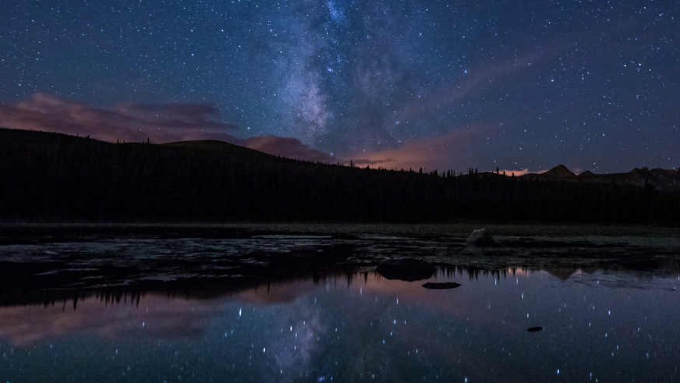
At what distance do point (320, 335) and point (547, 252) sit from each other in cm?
3040

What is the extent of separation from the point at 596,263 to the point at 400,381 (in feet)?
83.3

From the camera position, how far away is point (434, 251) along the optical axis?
40586 millimetres

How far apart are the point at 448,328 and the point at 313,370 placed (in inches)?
193

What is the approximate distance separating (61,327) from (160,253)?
24011mm

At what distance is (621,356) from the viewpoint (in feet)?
36.0

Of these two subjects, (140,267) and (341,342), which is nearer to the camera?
(341,342)

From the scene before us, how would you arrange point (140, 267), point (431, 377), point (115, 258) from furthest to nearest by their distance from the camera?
point (115, 258) > point (140, 267) > point (431, 377)

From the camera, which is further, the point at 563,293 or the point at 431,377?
the point at 563,293

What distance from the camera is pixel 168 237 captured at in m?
59.9

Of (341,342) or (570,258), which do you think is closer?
(341,342)

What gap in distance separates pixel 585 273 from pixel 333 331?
17.1 meters

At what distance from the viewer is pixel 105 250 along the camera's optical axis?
41010mm

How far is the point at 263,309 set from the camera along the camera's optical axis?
56.1 feet

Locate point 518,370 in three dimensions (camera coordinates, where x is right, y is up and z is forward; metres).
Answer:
(3.83, -3.80, 10.33)

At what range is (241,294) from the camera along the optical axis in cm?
1996

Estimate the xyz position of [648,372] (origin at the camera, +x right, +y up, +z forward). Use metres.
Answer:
(6.53, -3.84, 9.88)

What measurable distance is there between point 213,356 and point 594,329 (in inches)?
396

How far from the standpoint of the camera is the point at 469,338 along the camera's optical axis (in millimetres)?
13028

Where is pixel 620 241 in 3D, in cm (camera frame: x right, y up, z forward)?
(3301, -600, 5482)

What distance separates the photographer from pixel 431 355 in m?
11.6

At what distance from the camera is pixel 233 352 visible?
12.3 m

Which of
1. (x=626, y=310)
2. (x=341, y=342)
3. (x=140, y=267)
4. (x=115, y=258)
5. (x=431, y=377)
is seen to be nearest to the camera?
(x=431, y=377)
